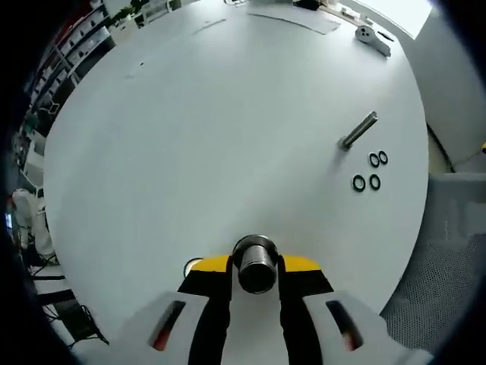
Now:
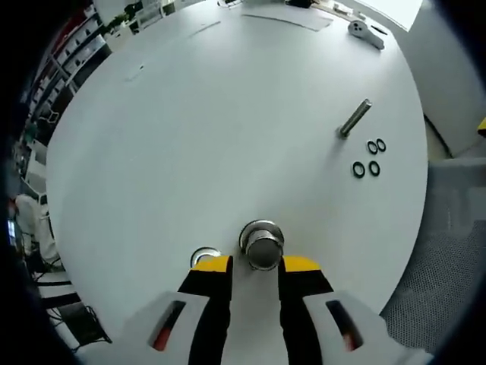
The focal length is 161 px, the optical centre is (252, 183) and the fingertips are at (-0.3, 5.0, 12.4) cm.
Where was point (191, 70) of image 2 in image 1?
[193, 68]
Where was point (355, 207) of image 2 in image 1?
[353, 221]
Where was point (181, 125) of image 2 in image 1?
[180, 125]
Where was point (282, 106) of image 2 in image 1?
[284, 112]
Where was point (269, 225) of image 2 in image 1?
[264, 240]
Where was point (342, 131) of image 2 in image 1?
[345, 143]
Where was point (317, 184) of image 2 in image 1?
[316, 196]
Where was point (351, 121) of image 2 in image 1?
[355, 133]
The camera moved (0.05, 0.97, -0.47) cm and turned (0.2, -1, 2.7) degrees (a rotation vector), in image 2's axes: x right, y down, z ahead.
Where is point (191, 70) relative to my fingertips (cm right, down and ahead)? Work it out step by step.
Match in image 1: (193, 68)
Lens distortion: too large to triangulate
Depth by eye ≈ 20.1 cm
Right of the camera ≈ -9.9 cm
Down from the camera ≈ -18.6 cm
Offset = (right, down, depth) − fingertips = (-9.9, -18.6, 20.1) − (-0.3, 5.0, 12.4) = (-9.6, -23.6, 7.7) cm
Would the fingertips close on that exact spot? no
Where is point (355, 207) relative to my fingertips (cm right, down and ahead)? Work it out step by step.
Match in image 1: (353, 221)
Lens distortion: too large to triangulate
Depth by eye ≈ 14.2 cm
Right of the camera ≈ 10.7 cm
Down from the camera ≈ 2.4 cm
Offset = (right, down, depth) − fingertips = (10.7, 2.4, 14.2) − (-0.3, 5.0, 12.4) = (11.0, -2.6, 1.8) cm
Would the fingertips close on that exact spot? no
